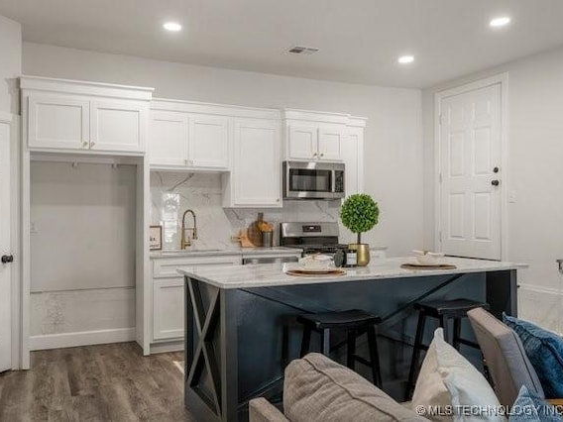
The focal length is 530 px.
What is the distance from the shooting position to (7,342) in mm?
4308

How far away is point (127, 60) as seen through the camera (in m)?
5.29

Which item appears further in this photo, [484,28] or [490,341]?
[484,28]

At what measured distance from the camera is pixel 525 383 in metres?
1.73

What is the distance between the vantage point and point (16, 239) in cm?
439

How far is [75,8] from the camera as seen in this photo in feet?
13.4

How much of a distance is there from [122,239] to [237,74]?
218 centimetres

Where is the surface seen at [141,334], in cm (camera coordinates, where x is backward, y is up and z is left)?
(-497, -117, 133)

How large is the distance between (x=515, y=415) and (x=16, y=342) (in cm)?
420

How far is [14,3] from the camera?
13.1 ft

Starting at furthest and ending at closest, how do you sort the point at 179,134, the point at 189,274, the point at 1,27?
the point at 179,134 > the point at 1,27 > the point at 189,274

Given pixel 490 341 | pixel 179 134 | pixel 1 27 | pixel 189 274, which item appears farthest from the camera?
pixel 179 134

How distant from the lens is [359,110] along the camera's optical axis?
6484mm

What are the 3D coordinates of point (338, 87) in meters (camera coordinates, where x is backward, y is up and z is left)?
(-6.37, 1.50, -0.69)

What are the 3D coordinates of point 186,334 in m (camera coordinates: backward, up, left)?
(-3.47, -0.82, 0.63)

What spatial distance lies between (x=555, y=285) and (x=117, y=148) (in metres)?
4.34

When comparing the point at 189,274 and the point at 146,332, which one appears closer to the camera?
the point at 189,274

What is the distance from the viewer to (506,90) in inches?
221

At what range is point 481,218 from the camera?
5938 mm

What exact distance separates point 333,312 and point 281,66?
3.31 m

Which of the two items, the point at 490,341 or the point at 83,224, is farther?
the point at 83,224

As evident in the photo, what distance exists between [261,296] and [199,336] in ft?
1.52

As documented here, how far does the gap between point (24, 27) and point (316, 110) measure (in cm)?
317
